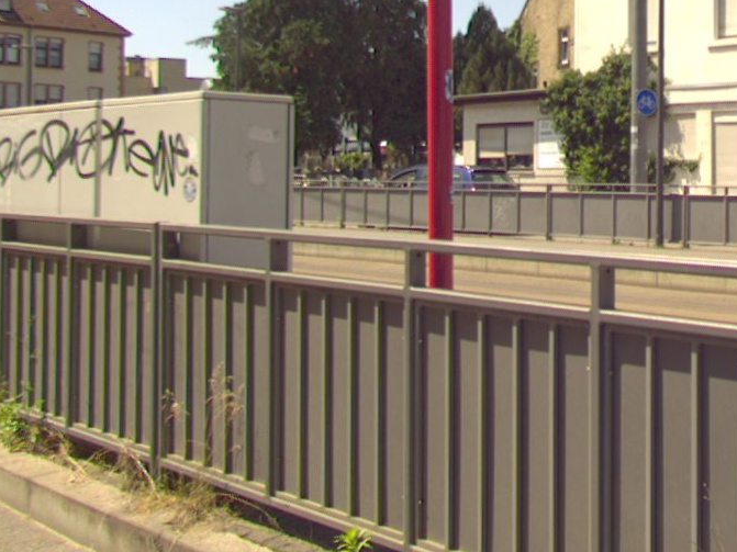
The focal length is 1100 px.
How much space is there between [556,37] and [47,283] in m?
58.9

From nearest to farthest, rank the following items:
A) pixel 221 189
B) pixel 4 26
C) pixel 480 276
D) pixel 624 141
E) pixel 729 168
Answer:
pixel 221 189
pixel 480 276
pixel 729 168
pixel 624 141
pixel 4 26

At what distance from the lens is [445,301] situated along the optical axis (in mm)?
12751

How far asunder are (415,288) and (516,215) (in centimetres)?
510

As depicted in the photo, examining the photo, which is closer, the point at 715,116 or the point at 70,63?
the point at 715,116

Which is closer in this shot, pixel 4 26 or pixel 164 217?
pixel 164 217

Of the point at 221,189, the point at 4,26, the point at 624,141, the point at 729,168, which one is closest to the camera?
the point at 221,189

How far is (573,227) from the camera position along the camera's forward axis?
17.5 m

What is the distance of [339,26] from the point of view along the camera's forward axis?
5078 cm

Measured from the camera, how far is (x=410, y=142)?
50.5m

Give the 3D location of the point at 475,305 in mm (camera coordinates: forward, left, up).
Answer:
(12114, -1169, -326)

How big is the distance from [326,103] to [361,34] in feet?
13.4

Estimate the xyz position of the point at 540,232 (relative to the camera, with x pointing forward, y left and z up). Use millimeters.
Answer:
(18170, -2852, 680)

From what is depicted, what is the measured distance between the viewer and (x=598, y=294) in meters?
12.9

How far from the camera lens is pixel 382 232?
10.5 feet

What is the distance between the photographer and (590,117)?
30.6m

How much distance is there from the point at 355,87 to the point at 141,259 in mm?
47160

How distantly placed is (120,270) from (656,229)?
41.9ft

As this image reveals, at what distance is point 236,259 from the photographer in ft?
13.6

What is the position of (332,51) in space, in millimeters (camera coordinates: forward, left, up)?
(48356, 1547, 9470)

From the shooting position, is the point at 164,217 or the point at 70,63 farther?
the point at 70,63

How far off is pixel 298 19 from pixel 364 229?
4678 cm

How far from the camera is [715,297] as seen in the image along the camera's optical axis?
1203 cm
